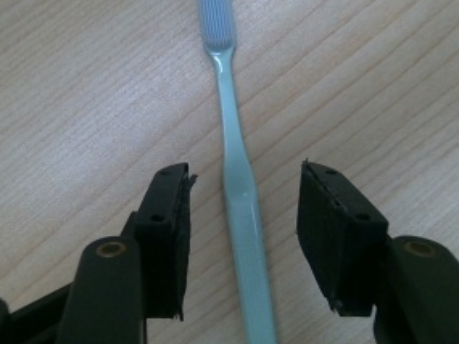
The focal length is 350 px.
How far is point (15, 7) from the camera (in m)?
0.134
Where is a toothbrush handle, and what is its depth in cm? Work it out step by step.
Location: (242, 204)
Endpoints: (228, 211), (257, 207)
Apparent size = √((257 - 228)² + (211 - 207)²) = 29 px
Real size ≈ 1.2 cm
Depth = focal length · real size / apparent size = 350 · 1.2 / 29 = 14.5 cm
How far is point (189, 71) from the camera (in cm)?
13.6
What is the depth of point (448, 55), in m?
0.132
